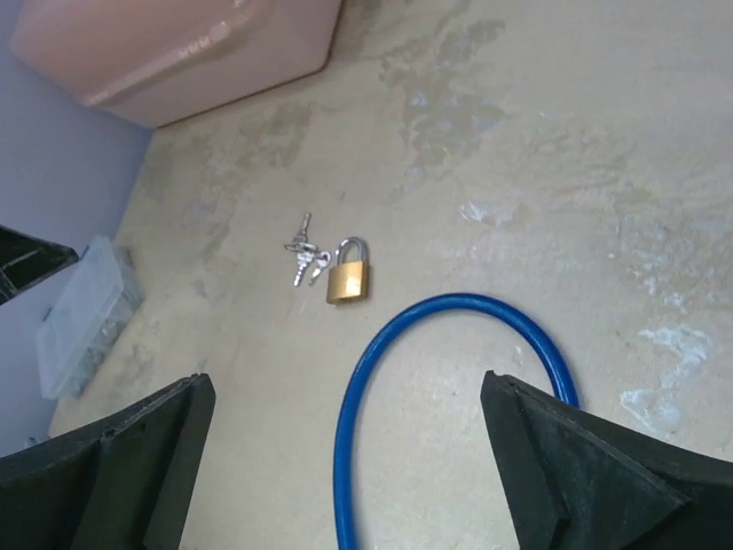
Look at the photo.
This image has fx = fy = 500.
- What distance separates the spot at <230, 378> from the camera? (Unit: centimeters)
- Approximately 48.5 centimeters.
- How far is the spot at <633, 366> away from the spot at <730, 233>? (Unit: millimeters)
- 86 millimeters or so.
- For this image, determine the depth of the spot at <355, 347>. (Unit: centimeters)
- Close to 40.1 centimeters.
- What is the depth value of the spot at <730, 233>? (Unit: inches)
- The depth is 10.4 inches.
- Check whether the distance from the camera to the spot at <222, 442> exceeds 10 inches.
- Yes.
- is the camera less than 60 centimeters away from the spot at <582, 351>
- Yes.
